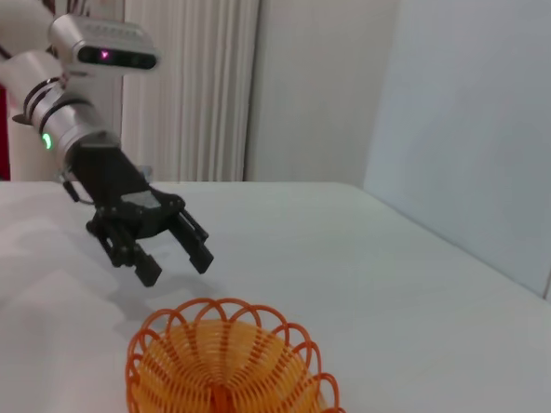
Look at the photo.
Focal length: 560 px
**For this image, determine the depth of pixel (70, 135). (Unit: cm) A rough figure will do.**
50 cm.

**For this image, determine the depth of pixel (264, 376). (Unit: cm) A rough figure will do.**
41 cm.

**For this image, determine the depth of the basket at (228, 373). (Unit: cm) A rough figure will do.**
42 cm.

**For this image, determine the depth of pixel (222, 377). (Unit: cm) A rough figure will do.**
41 cm.

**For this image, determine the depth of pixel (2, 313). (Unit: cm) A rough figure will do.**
48 cm.

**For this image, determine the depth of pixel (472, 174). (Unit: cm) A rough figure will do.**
73 cm.

